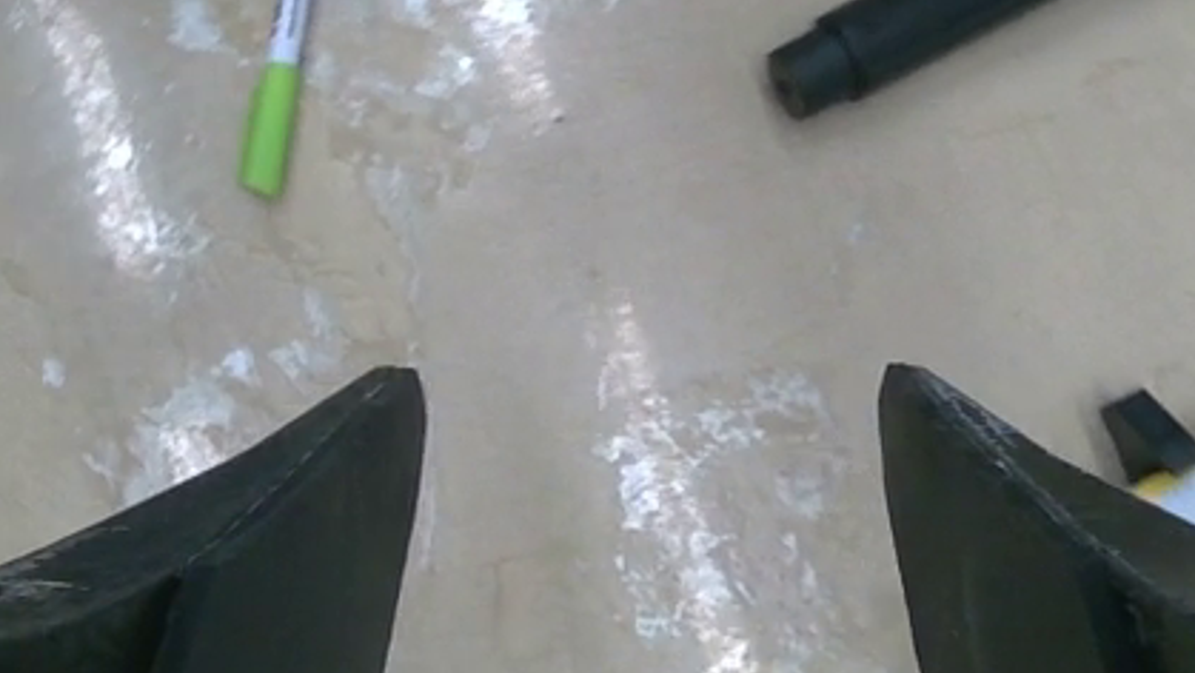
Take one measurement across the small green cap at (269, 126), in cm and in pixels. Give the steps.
Real size ≈ 4.2 cm
Endpoints: (260, 194), (279, 64)
Size in the image = √((279 - 260)² + (194 - 64)²) = 131 px
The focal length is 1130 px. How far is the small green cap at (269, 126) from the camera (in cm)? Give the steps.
Depth = focal length × real size / size in the image = 1130 × 4.2 / 131 = 36.2 cm
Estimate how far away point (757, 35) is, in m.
0.39
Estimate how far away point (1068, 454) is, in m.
0.37
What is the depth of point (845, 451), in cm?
36.2
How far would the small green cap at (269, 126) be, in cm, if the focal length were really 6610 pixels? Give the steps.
Depth = focal length × real size / size in the image = 6610 × 4.2 / 131 = 211.9 cm
